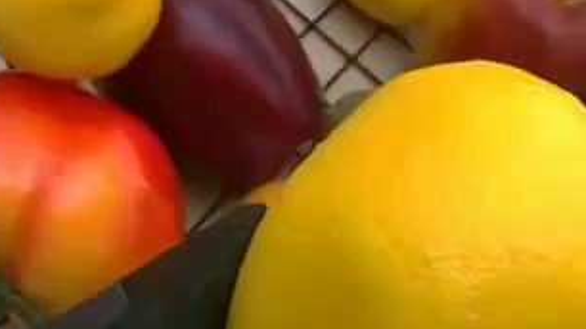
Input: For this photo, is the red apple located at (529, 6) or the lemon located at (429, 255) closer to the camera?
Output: The lemon sits closer.
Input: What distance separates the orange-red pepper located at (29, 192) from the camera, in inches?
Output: The camera is 6.4 inches from the orange-red pepper located at (29, 192).
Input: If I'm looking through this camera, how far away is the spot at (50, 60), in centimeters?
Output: Around 16.1 centimeters.
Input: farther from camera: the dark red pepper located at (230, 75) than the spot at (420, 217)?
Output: yes
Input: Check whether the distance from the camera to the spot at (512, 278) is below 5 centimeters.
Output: no
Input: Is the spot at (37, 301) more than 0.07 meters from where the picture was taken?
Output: yes
